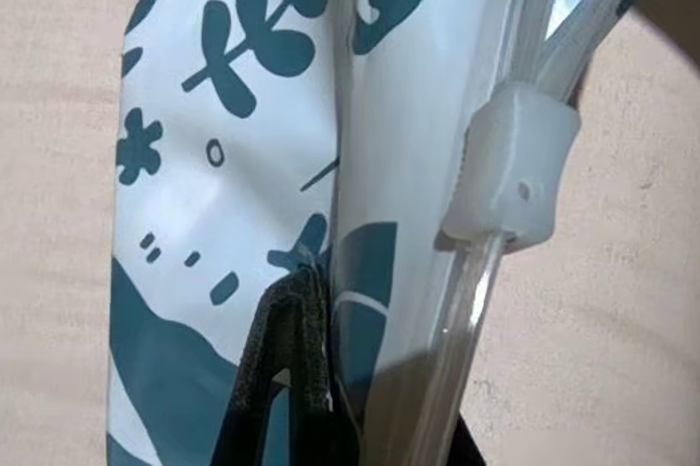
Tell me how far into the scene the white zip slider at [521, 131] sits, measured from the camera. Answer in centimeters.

Roughly 7.1 cm

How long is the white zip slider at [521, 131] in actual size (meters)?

Roughly 0.013 m

